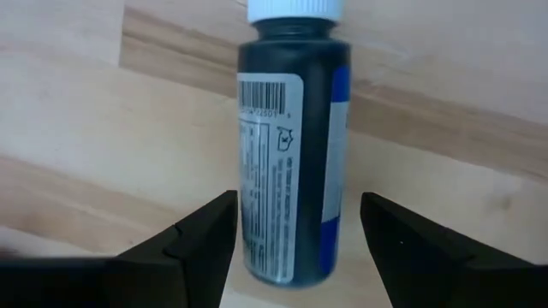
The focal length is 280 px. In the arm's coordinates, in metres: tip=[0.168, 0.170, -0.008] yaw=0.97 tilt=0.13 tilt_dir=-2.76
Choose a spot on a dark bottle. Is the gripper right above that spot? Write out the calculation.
Dark bottle: pixel (292, 146)
Going straight down, the gripper lands at: (301, 203)
Gap right in the image ~ -0.003 m
Gap up in the image ~ 0.028 m
Image right, in the arm's axes = (cos(yaw), sin(yaw)) = (cos(0.97), sin(0.97)) = (0.565, 0.825)
Image up, in the arm's axes = (-sin(yaw), cos(yaw)) = (-0.825, 0.565)
Move = gap right * image right + gap up * image up = -0.003 * (0.565, 0.825) + 0.028 * (-0.825, 0.565) = (-0.025, 0.013) m
New position = tip + move = (0.168, 0.170) + (-0.025, 0.013) = (0.143, 0.183) m
Distance to move = sqrt((-0.025)**2 + 0.013**2) = 0.028 m
Lined up (within 0.02 m)? 0.028 >= 0.02, so no
